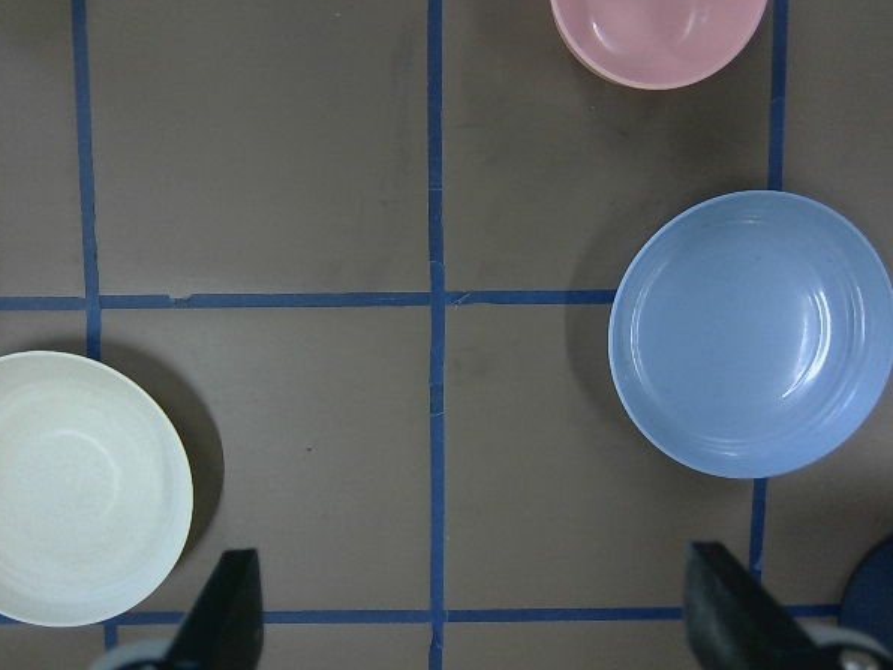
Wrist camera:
Based on the image, should the gripper go right or left to line up with the blue plate located at (751, 318)?
Answer: right
Does shifting the gripper rightward move it toward the pink plate located at (651, 18)?
Answer: yes
If someone slid the blue plate located at (751, 318) over to the pink plate located at (651, 18), would it travel up or down in the frame?
Answer: up
If the gripper were moved 0.5 m forward, would its fingertips pass beyond the pink plate located at (651, 18)?
Answer: yes
